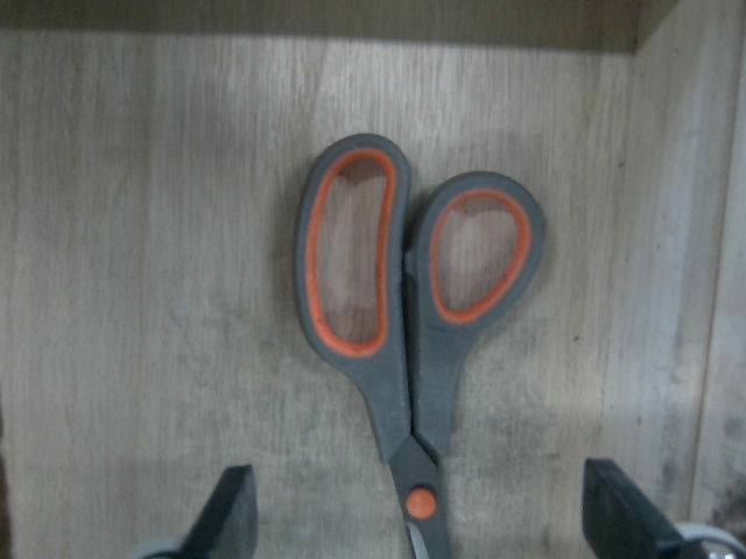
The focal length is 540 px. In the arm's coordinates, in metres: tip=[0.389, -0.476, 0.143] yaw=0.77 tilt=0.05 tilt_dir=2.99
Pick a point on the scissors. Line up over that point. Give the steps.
Scissors: pixel (405, 366)
Where the gripper would land: (414, 456)
Error right in the image ~ -0.003 m
Error up in the image ~ 0.032 m
Image right, in the arm's axes = (cos(yaw), sin(yaw)) = (cos(0.77), sin(0.77)) = (0.718, 0.696)
Image up, in the arm's axes = (-sin(yaw), cos(yaw)) = (-0.696, 0.718)
Move = error right * image right + error up * image up = -0.003 * (0.718, 0.696) + 0.032 * (-0.696, 0.718) = (-0.024, 0.021) m
Target = tip + move = (0.389, -0.476) + (-0.024, 0.021) = (0.365, -0.455) m
Length of the move = sqrt((-0.024)**2 + 0.021**2) = 0.032 m
Lined up before the move (within 0.02 m)? 0.032 >= 0.02, so no
